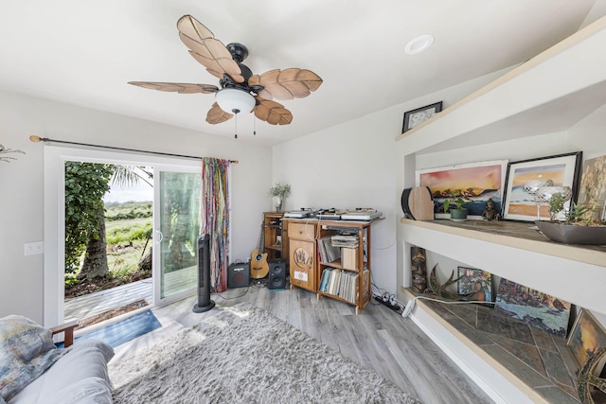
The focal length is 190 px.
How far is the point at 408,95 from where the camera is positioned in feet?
6.36

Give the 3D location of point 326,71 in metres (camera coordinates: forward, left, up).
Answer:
(1.52, -0.19, 1.05)

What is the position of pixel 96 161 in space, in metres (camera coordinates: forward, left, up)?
(2.06, 2.24, 0.44)

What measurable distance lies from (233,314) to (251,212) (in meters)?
1.61

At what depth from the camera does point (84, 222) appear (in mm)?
2771

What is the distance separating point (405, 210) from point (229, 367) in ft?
6.98

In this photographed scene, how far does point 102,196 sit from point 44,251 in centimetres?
140

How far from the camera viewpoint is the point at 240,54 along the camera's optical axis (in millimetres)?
1238

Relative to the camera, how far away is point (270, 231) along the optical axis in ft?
11.0

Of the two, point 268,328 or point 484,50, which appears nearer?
point 484,50

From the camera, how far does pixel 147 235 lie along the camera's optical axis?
3.53 metres

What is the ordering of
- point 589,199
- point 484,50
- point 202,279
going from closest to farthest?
point 589,199
point 484,50
point 202,279

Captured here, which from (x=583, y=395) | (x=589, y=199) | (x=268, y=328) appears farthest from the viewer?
(x=268, y=328)

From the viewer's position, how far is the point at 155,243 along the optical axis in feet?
8.13

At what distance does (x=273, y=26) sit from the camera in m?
1.10

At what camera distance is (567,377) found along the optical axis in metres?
1.05

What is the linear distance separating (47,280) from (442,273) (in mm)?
3836

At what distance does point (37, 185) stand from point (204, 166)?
147 centimetres

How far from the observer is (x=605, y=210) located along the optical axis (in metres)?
0.95

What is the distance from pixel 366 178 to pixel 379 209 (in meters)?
0.43

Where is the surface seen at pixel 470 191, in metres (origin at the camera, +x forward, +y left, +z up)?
(1.73, -1.52, 0.09)

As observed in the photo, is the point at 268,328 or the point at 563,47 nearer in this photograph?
the point at 563,47

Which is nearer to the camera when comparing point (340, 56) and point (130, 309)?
point (340, 56)
